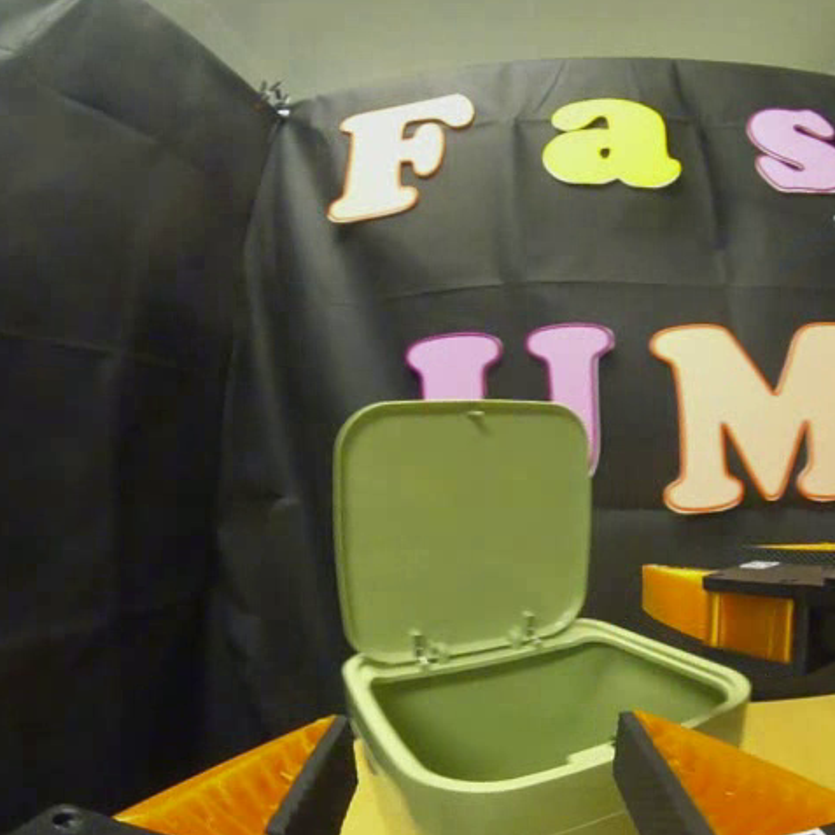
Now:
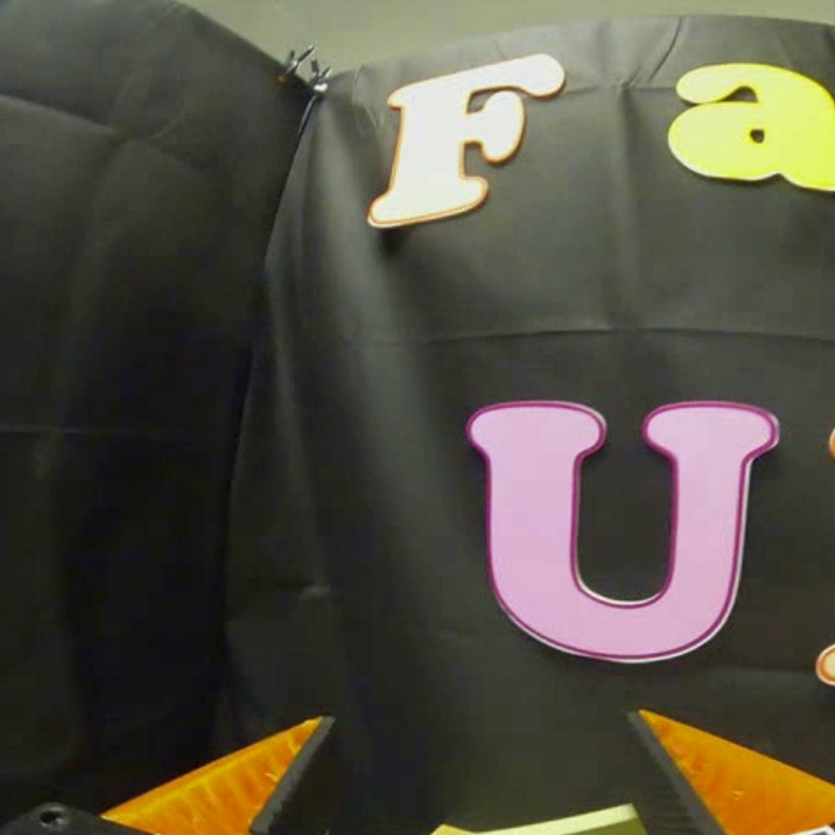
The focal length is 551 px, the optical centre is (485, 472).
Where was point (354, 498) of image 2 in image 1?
[324, 412]
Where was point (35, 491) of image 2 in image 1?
[99, 396]
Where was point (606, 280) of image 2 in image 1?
[498, 255]
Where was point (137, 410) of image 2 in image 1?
[166, 347]
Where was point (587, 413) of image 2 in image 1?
[489, 338]
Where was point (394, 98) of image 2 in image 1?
[346, 125]
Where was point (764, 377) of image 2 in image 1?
[607, 308]
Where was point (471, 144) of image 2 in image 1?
[405, 162]
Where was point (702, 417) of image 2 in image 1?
[564, 333]
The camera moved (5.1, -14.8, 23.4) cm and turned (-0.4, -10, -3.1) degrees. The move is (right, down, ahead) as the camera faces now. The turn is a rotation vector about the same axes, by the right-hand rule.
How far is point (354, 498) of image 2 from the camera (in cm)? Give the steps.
In image 1: (324, 412)
Lens distortion: too large to triangulate
Estimated depth ≈ 59.2 cm
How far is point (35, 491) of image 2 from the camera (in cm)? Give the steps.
In image 1: (99, 396)
Lens distortion: too large to triangulate
Estimated depth ≈ 37.7 cm
